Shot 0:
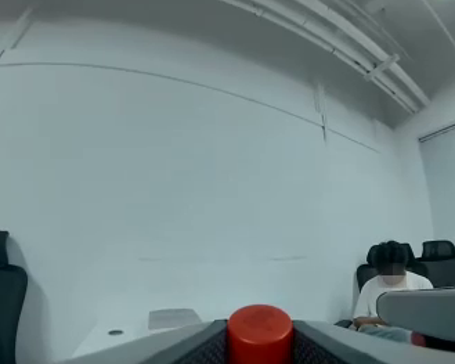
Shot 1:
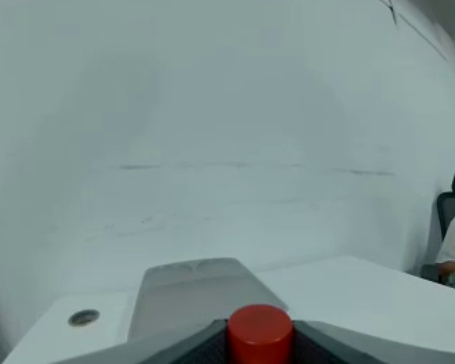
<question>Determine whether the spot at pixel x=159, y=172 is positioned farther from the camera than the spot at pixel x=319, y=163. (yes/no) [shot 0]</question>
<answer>no</answer>
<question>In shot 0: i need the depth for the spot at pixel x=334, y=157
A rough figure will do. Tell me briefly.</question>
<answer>That's 5 ft.</answer>
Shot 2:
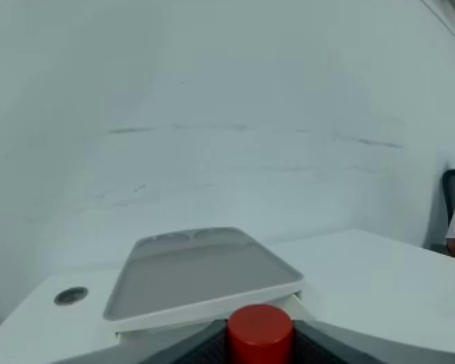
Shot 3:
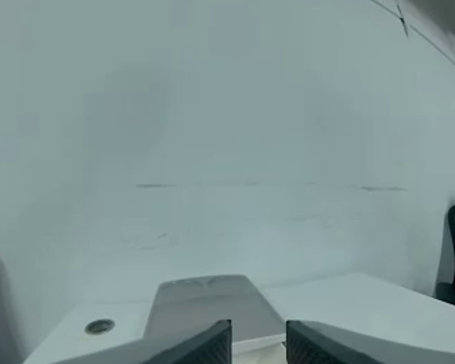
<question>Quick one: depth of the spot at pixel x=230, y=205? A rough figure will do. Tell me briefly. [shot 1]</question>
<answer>Close to 2 ft.</answer>
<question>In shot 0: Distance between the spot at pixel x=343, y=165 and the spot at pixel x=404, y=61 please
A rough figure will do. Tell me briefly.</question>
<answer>Around 6 ft.</answer>
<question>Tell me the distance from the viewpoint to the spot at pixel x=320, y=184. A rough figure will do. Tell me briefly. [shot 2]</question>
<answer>I'd say 2 ft.</answer>
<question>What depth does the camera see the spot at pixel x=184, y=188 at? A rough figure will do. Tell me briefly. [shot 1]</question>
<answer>2 ft or so.</answer>
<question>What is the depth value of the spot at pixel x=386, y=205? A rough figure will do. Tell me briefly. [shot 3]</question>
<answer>Close to 2 ft.</answer>
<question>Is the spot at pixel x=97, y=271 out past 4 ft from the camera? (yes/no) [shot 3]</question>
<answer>no</answer>
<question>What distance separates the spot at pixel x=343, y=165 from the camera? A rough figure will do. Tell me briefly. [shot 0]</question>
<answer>Approximately 5 ft.</answer>
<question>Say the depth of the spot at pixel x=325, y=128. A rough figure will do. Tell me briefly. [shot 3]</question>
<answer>Somewhere near 2 ft.</answer>
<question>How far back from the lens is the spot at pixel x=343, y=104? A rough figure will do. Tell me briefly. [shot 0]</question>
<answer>It's roughly 6 ft from the lens.</answer>
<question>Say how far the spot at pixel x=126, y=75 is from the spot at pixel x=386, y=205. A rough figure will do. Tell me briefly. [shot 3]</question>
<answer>roughly 3 ft</answer>
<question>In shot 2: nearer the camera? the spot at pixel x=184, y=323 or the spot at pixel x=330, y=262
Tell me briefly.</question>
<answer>The spot at pixel x=184, y=323, I think.</answer>
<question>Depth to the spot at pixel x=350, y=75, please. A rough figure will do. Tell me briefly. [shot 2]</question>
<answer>Approximately 2 ft.</answer>
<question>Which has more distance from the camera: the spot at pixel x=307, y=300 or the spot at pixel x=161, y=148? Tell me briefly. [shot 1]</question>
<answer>The spot at pixel x=161, y=148 is the more distant one.</answer>
